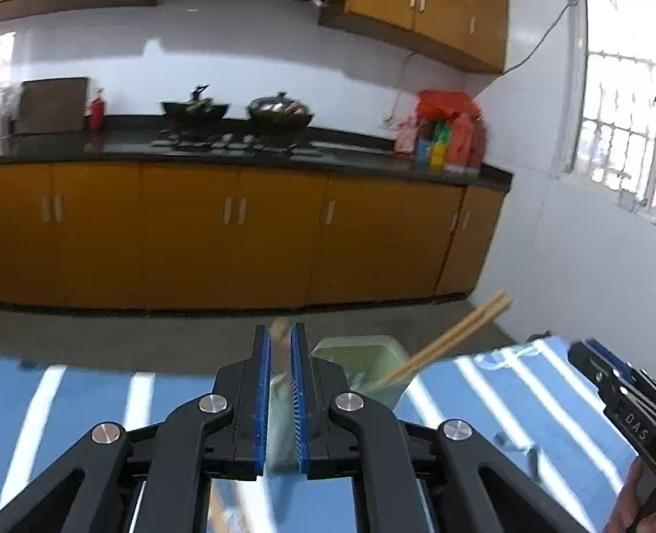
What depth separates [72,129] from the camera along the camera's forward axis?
1298 mm

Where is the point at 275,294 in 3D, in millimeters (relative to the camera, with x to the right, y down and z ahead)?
(-240, 130, 1604)

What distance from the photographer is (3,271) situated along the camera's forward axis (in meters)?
1.031

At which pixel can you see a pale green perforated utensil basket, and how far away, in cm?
[360,361], 35.8 cm

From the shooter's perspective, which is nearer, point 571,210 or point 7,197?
point 7,197

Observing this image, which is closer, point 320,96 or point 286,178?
point 286,178

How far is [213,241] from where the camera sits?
136.5cm

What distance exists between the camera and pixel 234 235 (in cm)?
138.8

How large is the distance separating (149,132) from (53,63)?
0.722 m

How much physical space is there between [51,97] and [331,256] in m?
1.651

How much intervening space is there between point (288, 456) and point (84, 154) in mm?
1249

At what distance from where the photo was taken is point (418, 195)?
5.376 ft

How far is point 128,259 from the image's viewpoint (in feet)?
4.127

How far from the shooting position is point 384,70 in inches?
72.70

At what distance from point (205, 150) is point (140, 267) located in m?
0.556

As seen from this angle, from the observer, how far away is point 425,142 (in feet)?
6.470

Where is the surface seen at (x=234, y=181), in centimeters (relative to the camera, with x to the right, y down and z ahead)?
(-35.9, -32.8, 128.3)

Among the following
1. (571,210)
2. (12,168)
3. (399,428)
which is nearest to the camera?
(399,428)
